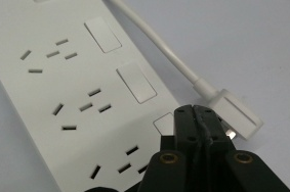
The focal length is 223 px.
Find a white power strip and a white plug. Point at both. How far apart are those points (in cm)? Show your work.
White power strip: pixel (70, 86), depth ≈ 13.7 cm
White plug: pixel (237, 113), depth ≈ 14.1 cm
Difference in the image plane ≈ 10.6 cm
Depth difference = 14.1 − 13.7 = 0.4 cm
Distance = √(difference in the image plane² + depth difference²) = √(10.6² + 0.4²) = 10.6 cm
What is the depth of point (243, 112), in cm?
14.0
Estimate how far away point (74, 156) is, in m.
0.12
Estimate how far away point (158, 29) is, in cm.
19.8
